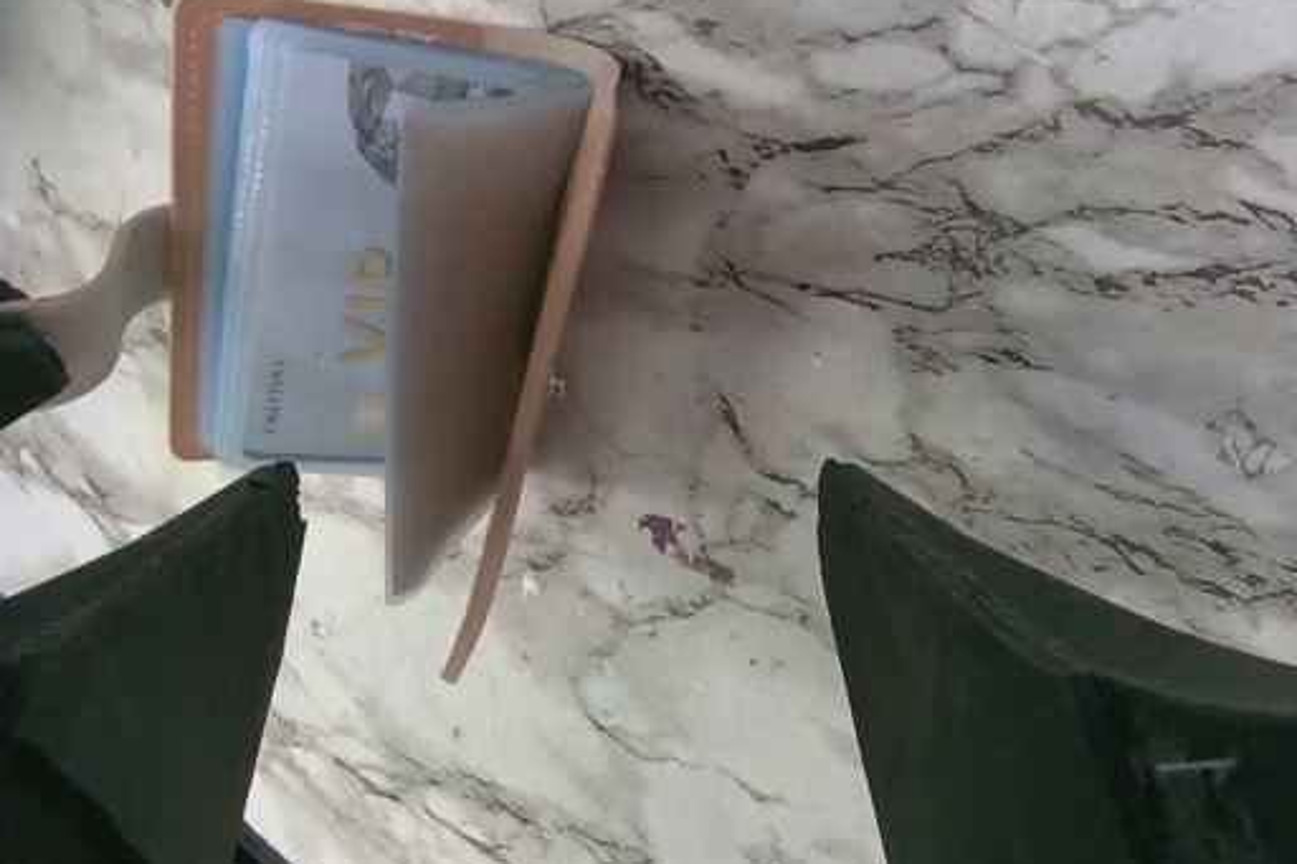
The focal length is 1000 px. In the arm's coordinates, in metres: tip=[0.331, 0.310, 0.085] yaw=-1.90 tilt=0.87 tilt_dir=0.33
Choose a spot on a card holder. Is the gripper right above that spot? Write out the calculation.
Card holder: pixel (411, 257)
Spot straight below the gripper: (760, 394)
Gap right in the picture ≈ -0.018 m
Gap up in the picture ≈ 0.035 m
Picture right, in the arm's axes = (cos(yaw), sin(yaw)) = (cos(-1.90), sin(-1.90)) = (-0.323, -0.946)
Picture up, in the arm's axes = (-sin(yaw), cos(yaw)) = (0.946, -0.323)
Move = gap right × picture right + gap up × picture up = -0.018 × (-0.323, -0.946) + 0.035 × (0.946, -0.323) = (0.039, 0.006) m
Goal = tip + move = (0.331, 0.310) + (0.039, 0.006) = (0.370, 0.316) m
Distance to move = √(0.039² + 0.006²) = 0.039 m
Lined up (within 0.02 m)? 0.039 ≥ 0.02, so no
